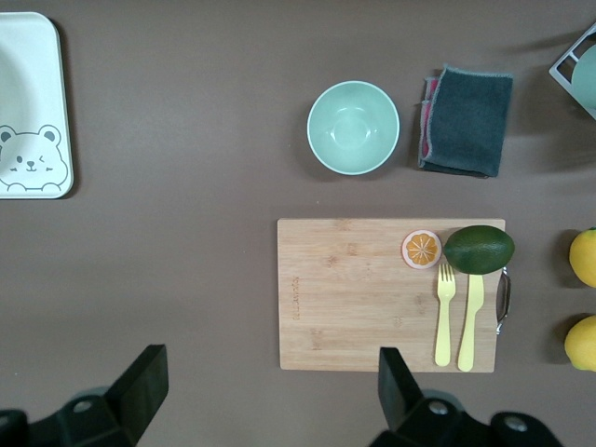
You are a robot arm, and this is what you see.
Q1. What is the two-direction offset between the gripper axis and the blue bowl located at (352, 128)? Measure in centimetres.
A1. The move is 8.8 centimetres to the right and 15.6 centimetres up.

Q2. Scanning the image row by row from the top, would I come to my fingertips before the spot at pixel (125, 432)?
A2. Yes.

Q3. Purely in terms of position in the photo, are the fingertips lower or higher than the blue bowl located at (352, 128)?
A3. In the photo, the fingertips appear lower than the blue bowl located at (352, 128).

